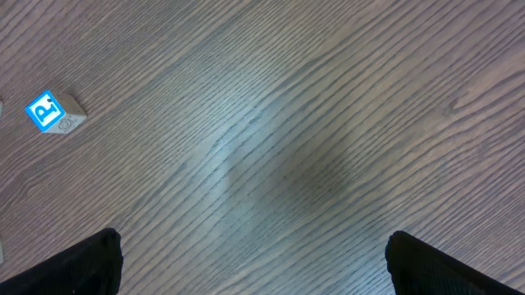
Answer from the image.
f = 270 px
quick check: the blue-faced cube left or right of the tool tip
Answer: Left
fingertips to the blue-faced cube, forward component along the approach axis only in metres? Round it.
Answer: 0.17 m
